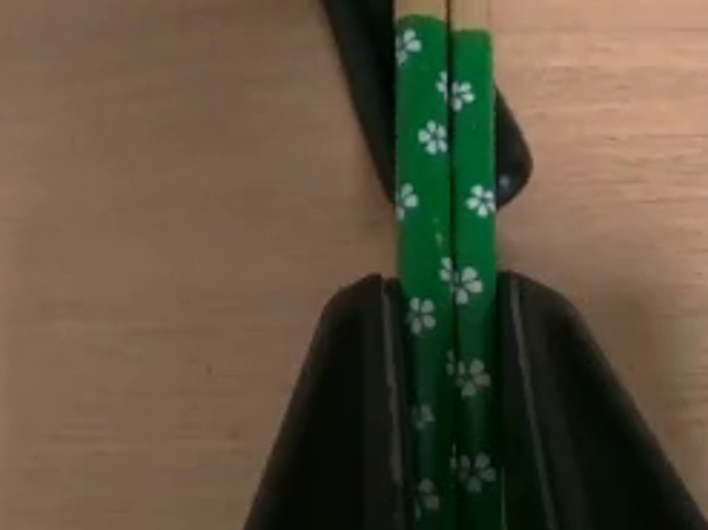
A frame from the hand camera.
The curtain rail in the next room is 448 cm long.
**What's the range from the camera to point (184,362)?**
About 15.3cm

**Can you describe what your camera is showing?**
I see a pair of green chopsticks with a floral design between my black gripper fingers, with a dark rounded object behind them and a wooden surface below.

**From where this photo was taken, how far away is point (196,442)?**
About 14.9cm

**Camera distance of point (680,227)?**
About 15.6cm

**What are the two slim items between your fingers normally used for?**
Picking up food

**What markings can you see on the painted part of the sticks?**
They are decorated with small white flowers.

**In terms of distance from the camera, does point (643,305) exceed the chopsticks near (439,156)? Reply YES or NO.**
YES

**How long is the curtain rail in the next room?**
448 cm

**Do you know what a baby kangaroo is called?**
A baby kangaroo is called a joey.

